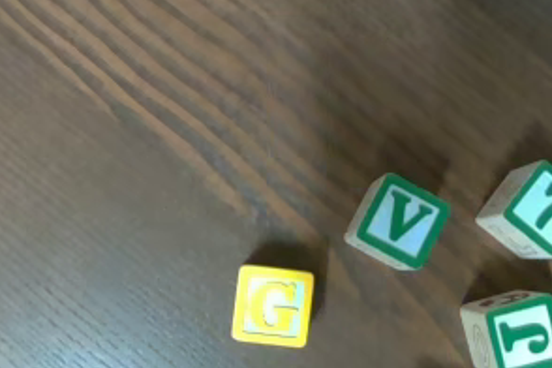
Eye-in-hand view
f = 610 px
If the yellow block located at (273, 305) stays put, which way does the green-lettered cube located at (511, 320) go to reach it, right or left?
left
Hey, quick question: would the yellow block located at (273, 305) be too wide for the gripper if the fingers open to 1.4 cm?
yep
